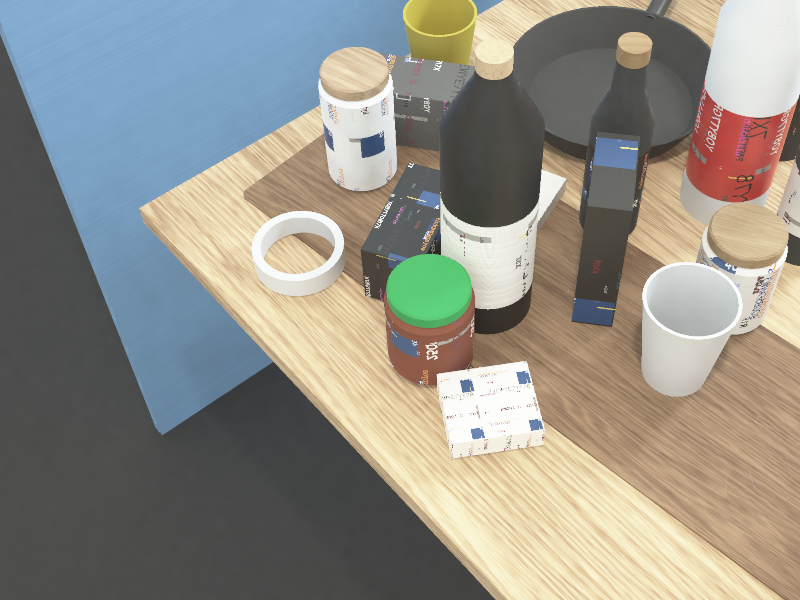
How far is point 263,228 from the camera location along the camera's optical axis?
3.816 feet

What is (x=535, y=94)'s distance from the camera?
1.306m

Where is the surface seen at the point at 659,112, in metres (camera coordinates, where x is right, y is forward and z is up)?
(0.293, 1.279, 0.211)

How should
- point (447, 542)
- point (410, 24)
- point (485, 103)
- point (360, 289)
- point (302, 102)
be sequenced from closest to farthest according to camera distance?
1. point (485, 103)
2. point (447, 542)
3. point (360, 289)
4. point (410, 24)
5. point (302, 102)

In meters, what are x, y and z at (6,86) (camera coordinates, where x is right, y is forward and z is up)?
(-0.860, 2.479, 0.467)

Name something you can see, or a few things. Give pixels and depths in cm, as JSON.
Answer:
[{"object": "jar", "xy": [358, 118], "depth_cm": 113.3}]

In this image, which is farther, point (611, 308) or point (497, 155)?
point (611, 308)

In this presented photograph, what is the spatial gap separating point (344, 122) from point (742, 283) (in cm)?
41.6

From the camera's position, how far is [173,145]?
151.8 cm

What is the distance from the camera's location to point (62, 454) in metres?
1.896

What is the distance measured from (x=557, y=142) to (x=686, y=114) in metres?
0.164

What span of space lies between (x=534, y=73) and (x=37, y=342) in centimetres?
113.6

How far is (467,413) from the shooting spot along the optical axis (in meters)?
1.013

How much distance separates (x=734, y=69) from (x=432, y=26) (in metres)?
0.402

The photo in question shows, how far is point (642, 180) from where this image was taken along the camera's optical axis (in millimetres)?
1115

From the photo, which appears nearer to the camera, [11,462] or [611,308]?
[611,308]

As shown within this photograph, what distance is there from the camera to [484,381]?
103.3 centimetres

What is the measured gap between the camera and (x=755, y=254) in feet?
3.284
